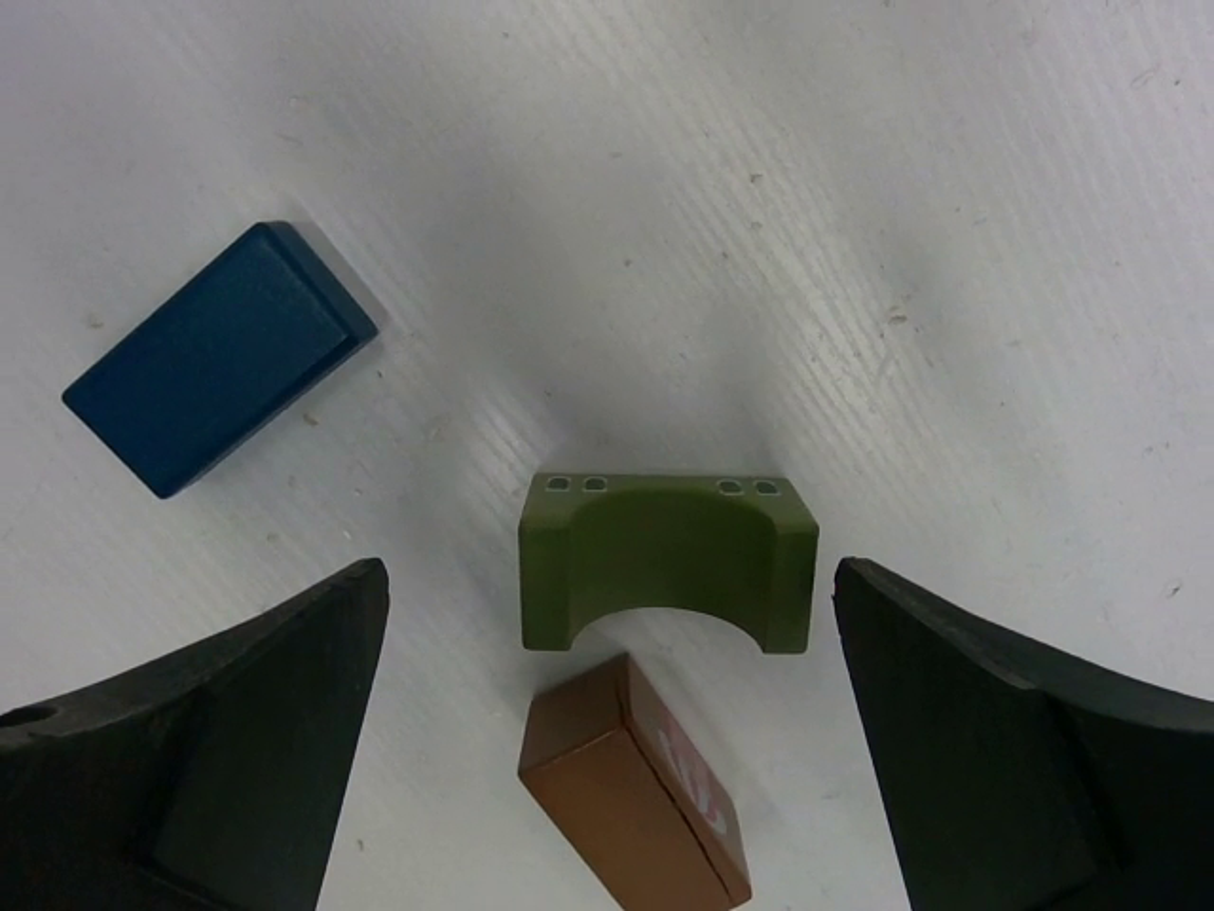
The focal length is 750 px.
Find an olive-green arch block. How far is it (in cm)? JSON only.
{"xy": [664, 562], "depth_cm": 16.4}
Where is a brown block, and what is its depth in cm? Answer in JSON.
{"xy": [636, 807], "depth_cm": 16.6}
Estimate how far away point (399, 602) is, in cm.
18.3
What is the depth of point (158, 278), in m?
0.158
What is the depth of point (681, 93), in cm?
14.7
